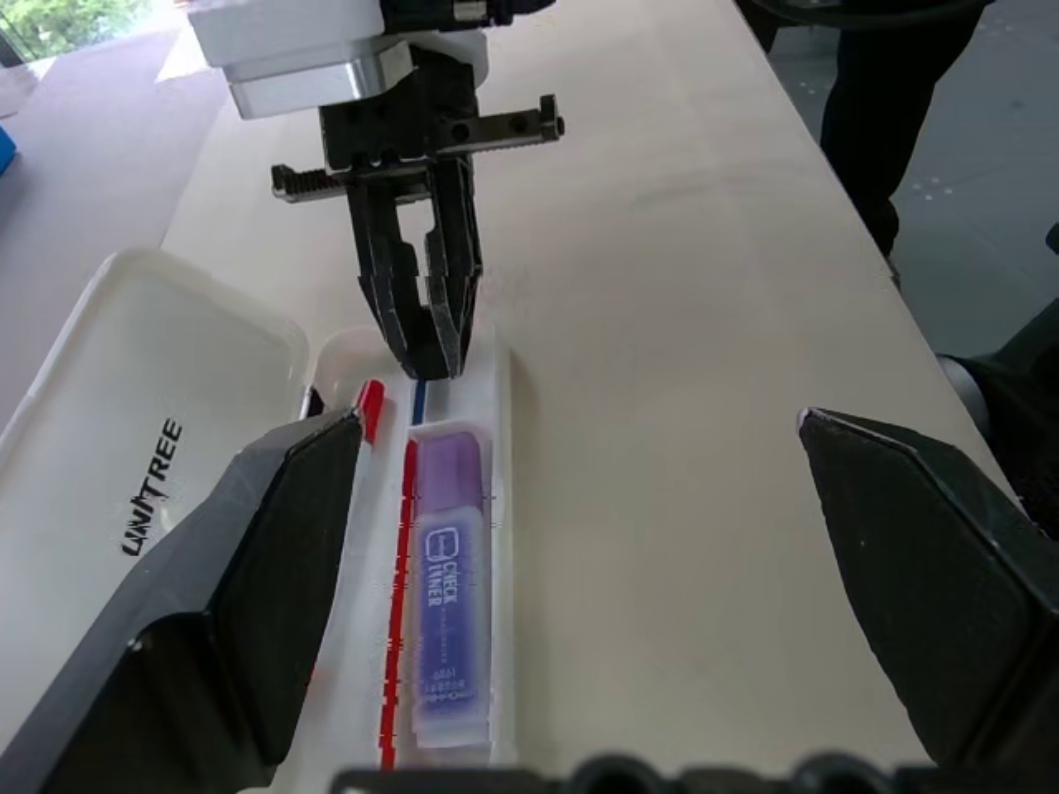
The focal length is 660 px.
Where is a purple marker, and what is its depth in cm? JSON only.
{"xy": [450, 715], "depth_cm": 20.2}
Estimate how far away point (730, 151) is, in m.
0.34
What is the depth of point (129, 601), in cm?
6.1
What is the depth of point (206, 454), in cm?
24.6
